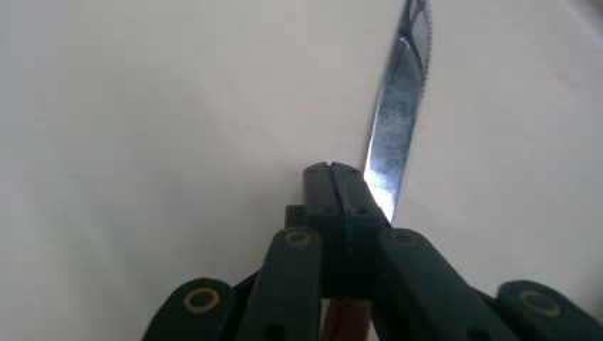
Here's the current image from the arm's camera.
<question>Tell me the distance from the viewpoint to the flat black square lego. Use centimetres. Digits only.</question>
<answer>Not in view</answer>
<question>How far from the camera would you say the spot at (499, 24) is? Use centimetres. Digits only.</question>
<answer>12.2</answer>
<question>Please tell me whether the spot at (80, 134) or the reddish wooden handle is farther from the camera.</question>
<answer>spot at (80, 134)</answer>
